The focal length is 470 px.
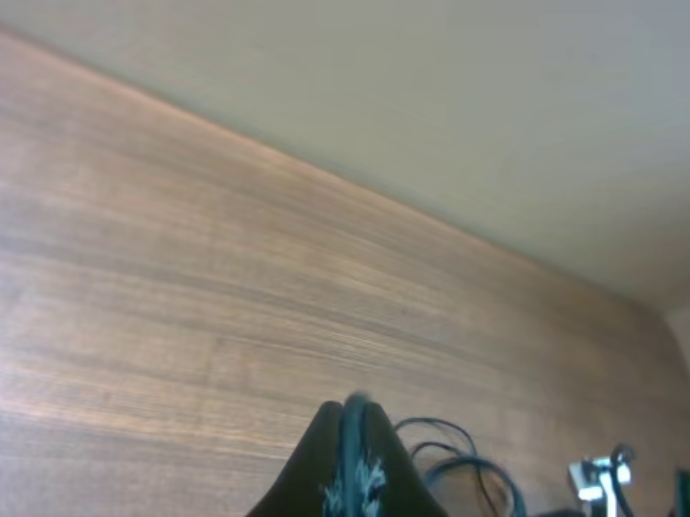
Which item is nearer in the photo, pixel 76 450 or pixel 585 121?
pixel 76 450

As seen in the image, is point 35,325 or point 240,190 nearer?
point 35,325

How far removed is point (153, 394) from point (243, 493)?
112 millimetres

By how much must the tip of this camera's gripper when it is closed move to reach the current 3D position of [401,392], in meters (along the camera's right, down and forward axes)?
(0.063, 0.118, 0.430)

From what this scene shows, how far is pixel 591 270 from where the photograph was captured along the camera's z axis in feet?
2.799

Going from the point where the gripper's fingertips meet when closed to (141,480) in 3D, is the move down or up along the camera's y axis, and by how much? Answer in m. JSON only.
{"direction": "down", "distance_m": 0.136}

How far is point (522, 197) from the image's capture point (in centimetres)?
70.5

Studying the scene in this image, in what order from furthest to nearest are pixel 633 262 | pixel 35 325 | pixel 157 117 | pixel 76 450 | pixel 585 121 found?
pixel 633 262, pixel 585 121, pixel 157 117, pixel 35 325, pixel 76 450

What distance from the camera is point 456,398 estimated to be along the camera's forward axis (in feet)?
1.840

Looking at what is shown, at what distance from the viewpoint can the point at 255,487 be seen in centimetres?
39.6

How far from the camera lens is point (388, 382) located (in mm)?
522

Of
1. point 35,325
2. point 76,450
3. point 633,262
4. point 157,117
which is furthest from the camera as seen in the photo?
point 633,262

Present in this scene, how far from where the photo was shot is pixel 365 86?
0.558 metres

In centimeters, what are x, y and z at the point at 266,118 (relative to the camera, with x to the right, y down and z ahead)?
(-10.0, -17.9, 59.8)

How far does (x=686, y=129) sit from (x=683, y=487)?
449mm

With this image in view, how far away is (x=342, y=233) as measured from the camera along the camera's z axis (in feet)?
1.991

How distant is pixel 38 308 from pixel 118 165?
0.174m

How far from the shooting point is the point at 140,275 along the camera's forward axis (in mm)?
440

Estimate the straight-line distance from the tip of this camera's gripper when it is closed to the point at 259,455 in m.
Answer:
0.353

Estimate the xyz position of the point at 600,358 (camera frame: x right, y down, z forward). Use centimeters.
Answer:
(42.8, 16.7, 76.6)

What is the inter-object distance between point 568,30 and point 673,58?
138mm

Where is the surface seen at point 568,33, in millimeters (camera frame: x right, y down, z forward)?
(244, -245, 498)

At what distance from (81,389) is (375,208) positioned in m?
0.426

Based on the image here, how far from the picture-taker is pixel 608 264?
0.840m

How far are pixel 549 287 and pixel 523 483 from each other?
0.360m

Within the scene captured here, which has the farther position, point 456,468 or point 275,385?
point 456,468

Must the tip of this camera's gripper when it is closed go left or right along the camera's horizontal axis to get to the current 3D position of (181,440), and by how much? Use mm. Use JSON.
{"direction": "left", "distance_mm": 136}
